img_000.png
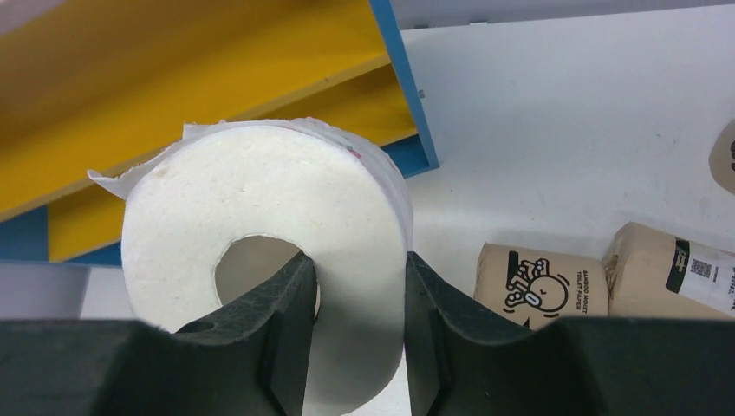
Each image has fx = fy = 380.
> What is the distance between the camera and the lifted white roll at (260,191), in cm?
~12.2 centimetres
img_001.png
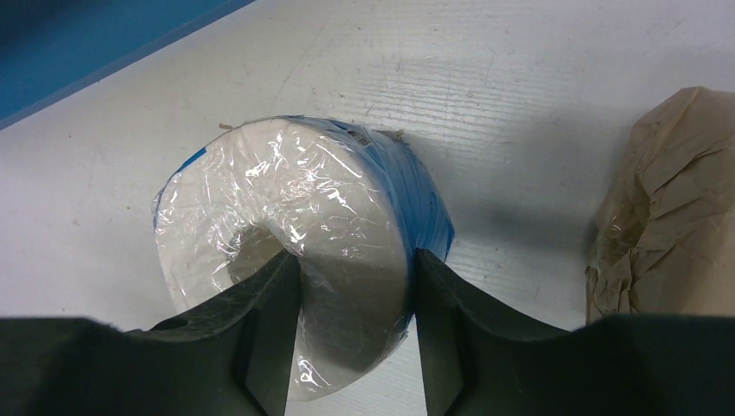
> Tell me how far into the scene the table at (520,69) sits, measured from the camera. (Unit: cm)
~19.2 centimetres
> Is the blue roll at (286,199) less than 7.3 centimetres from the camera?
no
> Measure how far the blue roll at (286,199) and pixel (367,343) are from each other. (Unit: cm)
~5.7 centimetres
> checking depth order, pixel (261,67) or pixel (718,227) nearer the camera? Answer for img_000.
pixel (261,67)
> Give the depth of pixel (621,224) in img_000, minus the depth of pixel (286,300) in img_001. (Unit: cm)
32.0 centimetres
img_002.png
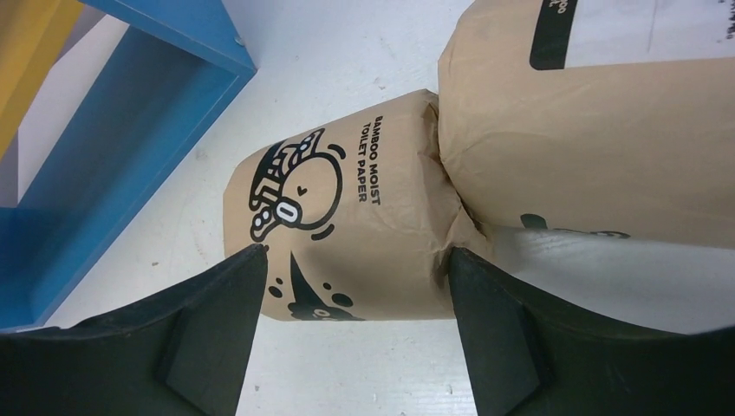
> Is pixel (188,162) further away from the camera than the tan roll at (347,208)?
yes
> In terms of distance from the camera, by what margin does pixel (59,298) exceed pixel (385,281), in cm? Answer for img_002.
~34.6 centimetres
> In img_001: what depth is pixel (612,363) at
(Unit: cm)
~3.6 centimetres
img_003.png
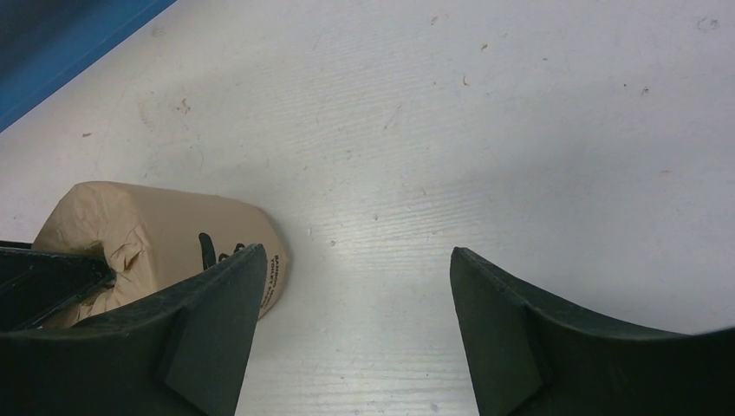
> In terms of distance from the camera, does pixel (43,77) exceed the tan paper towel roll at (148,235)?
yes
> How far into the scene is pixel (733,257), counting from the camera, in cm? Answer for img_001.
~9.4 centimetres
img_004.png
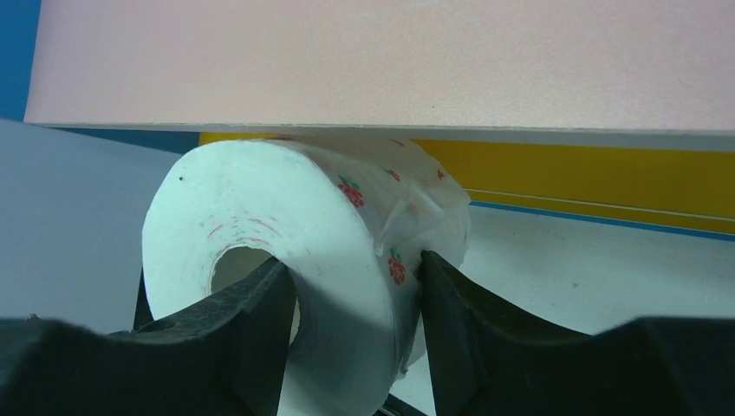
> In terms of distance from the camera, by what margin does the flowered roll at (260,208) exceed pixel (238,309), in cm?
~3.6 centimetres
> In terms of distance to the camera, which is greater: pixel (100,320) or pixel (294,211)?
pixel (100,320)
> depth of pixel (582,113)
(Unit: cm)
~6.4 centimetres
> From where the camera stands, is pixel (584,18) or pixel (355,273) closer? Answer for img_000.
pixel (355,273)
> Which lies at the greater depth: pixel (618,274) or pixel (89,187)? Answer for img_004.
pixel (89,187)
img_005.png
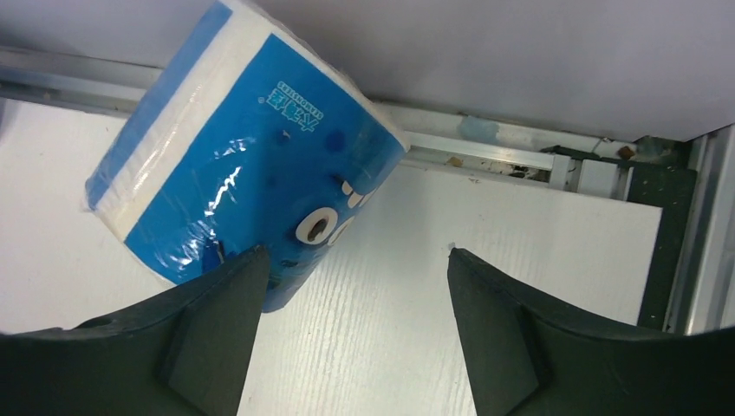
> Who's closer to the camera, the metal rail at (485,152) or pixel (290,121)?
pixel (290,121)
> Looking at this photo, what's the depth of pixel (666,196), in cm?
~23.7 centimetres
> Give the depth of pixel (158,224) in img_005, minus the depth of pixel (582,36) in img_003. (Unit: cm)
-11.2 centimetres
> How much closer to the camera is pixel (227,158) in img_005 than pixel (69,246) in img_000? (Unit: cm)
33.6 centimetres
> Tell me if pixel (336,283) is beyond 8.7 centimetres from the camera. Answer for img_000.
yes
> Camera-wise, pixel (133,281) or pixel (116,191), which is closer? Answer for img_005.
pixel (116,191)
